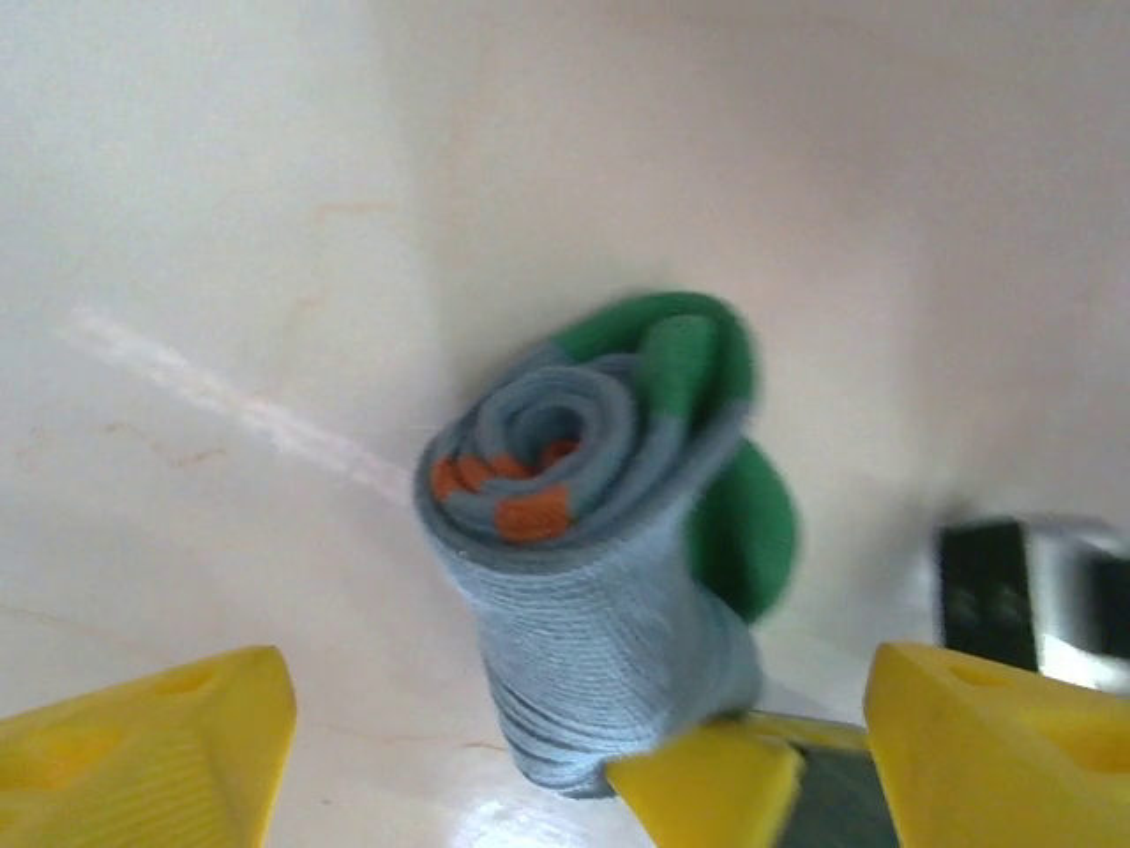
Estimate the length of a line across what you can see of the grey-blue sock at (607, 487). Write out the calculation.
Real size ~ 8.3 cm
Edge pixels: (550, 336), (698, 724)
Size in the image = sqrt((698 - 550)**2 + (724 - 336)**2) = 415 px
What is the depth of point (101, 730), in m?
0.071
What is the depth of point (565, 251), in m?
0.138
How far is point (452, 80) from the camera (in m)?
0.121
